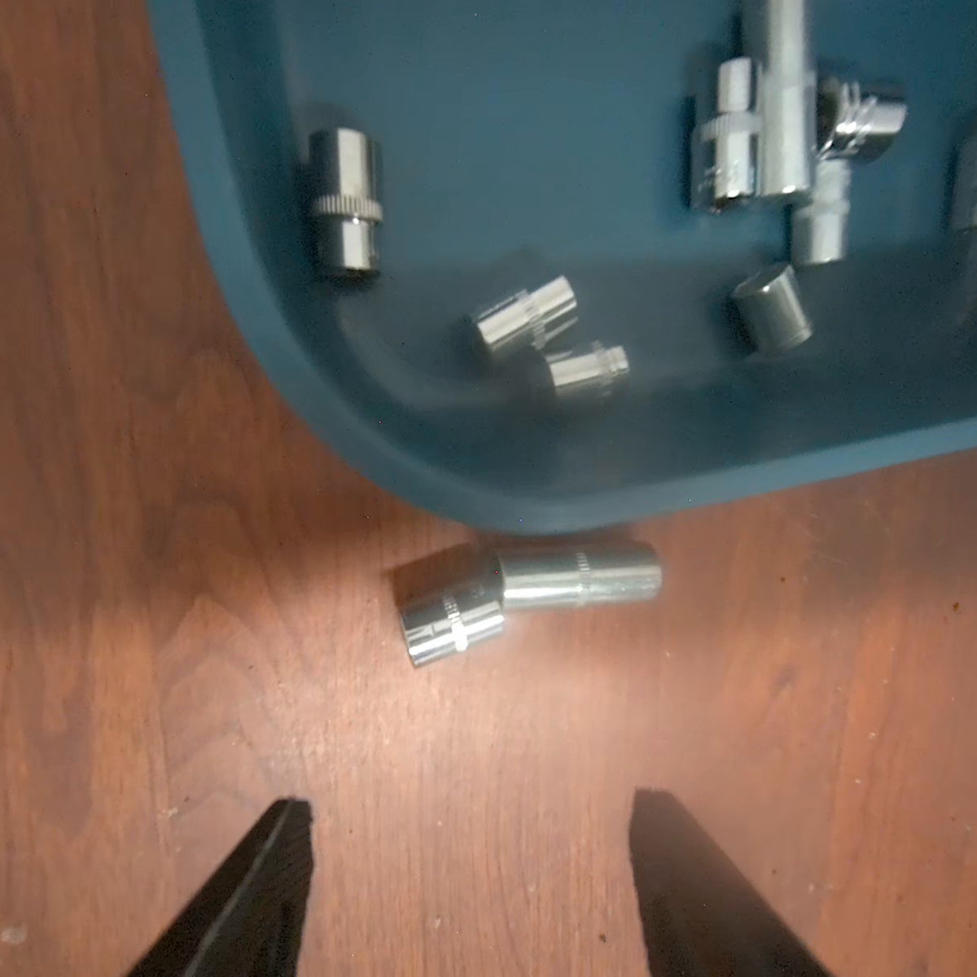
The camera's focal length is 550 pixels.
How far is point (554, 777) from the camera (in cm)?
17.6
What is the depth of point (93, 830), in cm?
14.0
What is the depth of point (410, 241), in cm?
13.5
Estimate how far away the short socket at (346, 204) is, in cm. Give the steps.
Physical size ≈ 1.5 cm
Endpoints: (311, 204), (380, 204)
Apparent size = 380 − 311 = 69 px
Distance = focal length × physical size ÷ apparent size = 550 × 1.5 ÷ 69 = 12.0 cm
